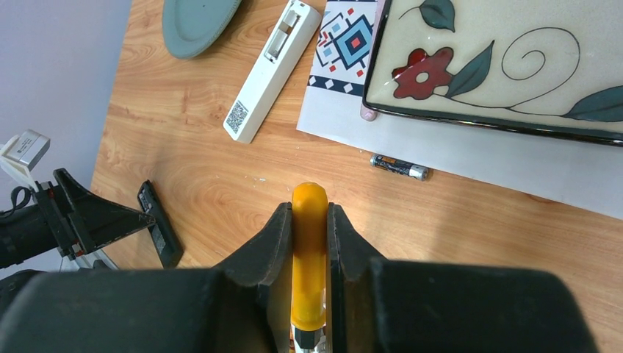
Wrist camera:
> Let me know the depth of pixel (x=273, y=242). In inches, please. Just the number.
4
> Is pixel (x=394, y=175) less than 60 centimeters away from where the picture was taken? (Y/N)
Y
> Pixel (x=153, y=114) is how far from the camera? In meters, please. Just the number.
0.51
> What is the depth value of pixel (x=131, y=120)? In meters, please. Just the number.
0.57
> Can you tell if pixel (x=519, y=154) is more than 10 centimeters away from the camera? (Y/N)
Y
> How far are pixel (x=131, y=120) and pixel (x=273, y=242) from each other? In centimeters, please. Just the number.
58
